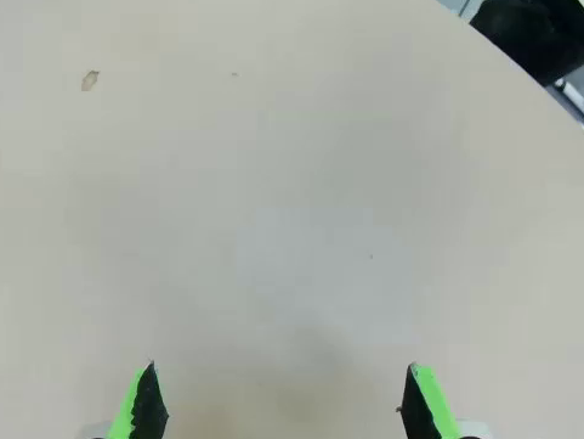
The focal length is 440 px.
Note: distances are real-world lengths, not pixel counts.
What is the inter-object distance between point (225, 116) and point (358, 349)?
0.539ft

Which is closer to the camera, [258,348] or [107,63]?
[258,348]

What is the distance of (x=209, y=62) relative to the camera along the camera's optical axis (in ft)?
0.915

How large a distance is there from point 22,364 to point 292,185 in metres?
0.196

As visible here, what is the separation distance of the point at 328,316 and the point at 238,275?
0.057 meters

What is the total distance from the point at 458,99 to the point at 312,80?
0.363 feet

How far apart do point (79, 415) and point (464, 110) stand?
0.326m

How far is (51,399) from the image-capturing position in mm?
214

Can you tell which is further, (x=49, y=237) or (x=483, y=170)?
(x=483, y=170)

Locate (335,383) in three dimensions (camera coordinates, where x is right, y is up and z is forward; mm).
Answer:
(26, -95, 245)

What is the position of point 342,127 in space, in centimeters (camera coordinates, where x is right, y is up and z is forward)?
(3.3, 6.0, 28.3)

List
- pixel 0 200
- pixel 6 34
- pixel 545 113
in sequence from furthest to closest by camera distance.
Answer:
1. pixel 545 113
2. pixel 6 34
3. pixel 0 200

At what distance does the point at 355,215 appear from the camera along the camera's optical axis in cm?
27.0

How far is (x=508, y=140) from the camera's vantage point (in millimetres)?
306

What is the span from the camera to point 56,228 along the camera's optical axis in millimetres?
238

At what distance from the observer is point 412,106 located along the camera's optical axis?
297mm

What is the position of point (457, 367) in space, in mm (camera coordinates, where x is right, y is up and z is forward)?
(106, -93, 259)

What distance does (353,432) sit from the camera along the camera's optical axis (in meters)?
0.239

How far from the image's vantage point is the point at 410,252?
27.1 centimetres

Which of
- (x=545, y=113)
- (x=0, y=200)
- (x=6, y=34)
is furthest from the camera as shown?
(x=545, y=113)

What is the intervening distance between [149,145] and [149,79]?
0.156 feet

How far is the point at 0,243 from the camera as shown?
22.9 cm

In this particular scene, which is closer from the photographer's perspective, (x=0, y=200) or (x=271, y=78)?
(x=0, y=200)
